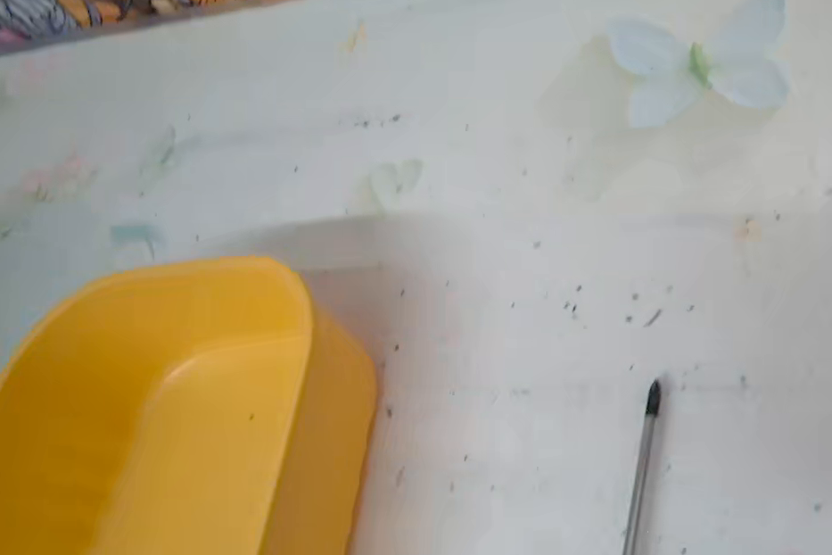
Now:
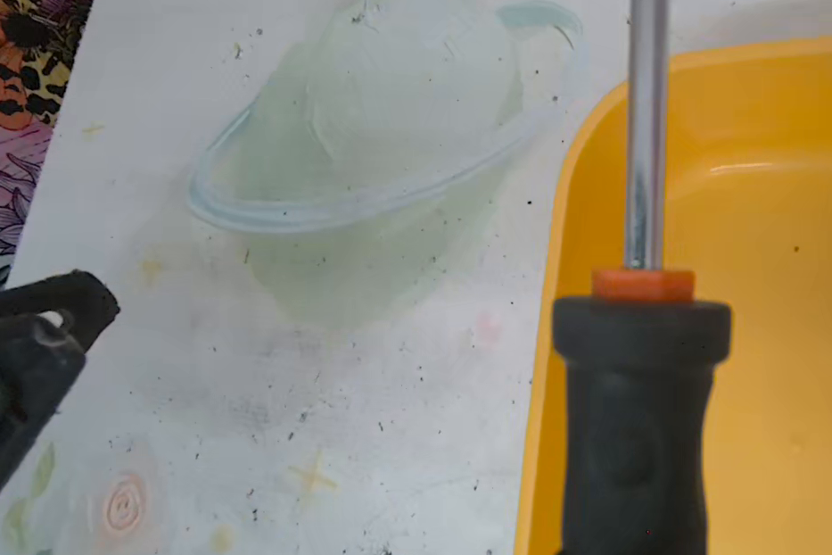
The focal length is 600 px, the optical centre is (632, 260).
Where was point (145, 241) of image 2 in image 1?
out of view
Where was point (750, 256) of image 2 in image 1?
[218, 426]
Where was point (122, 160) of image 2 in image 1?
out of view
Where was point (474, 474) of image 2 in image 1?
out of view
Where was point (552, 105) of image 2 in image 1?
hidden
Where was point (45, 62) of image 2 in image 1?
out of view
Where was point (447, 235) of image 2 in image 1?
hidden
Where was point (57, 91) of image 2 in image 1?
out of view
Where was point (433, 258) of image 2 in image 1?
out of view
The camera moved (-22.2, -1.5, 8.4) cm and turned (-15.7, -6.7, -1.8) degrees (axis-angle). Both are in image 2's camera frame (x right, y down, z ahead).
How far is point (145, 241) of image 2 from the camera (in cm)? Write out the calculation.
In image 1: out of view, so can't triangulate
Depth by eye ≈ 38.6 cm
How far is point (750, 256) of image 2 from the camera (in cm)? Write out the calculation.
In image 1: (218, 426)
Lens distortion: small, but non-square pixels can throw off triangulation
Depth by eye ≈ 25.0 cm
